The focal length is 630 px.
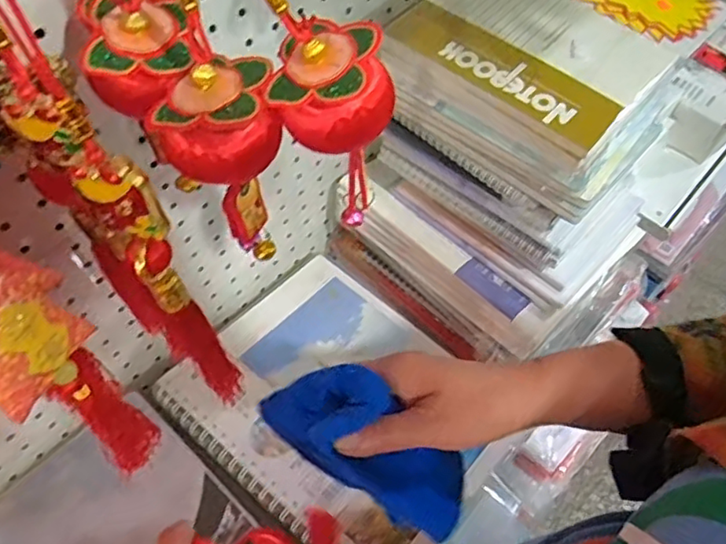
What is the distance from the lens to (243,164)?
0.29 metres

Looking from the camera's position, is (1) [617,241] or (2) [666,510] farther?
(1) [617,241]

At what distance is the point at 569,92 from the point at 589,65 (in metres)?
0.02

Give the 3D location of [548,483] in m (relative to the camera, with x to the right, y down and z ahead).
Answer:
(0.246, 0.280, 0.820)

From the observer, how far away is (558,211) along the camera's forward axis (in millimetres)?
484

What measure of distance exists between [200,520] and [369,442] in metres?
0.23

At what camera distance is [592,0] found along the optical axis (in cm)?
75.8

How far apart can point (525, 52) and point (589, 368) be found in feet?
0.85

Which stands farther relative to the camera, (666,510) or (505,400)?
(505,400)

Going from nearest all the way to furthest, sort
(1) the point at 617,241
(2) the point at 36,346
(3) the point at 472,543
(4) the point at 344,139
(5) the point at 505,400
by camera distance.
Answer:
(2) the point at 36,346, (4) the point at 344,139, (5) the point at 505,400, (1) the point at 617,241, (3) the point at 472,543

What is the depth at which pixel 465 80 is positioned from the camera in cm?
47.5

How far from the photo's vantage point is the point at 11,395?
249 millimetres

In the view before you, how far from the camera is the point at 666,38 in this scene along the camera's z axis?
2.405 feet

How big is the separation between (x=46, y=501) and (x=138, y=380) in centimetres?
12.1

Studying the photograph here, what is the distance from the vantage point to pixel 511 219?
1.754 ft

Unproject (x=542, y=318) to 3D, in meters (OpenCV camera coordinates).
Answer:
(0.163, 0.042, 0.559)

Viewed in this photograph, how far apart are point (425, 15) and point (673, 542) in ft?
1.41

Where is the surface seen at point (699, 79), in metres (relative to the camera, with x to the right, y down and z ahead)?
(0.388, -0.222, 0.688)

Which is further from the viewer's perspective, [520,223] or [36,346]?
[520,223]

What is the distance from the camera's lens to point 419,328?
66.3 centimetres

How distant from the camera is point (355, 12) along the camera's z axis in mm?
516

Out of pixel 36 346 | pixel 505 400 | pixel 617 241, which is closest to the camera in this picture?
pixel 36 346

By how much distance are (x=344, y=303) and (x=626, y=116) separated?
0.34 metres
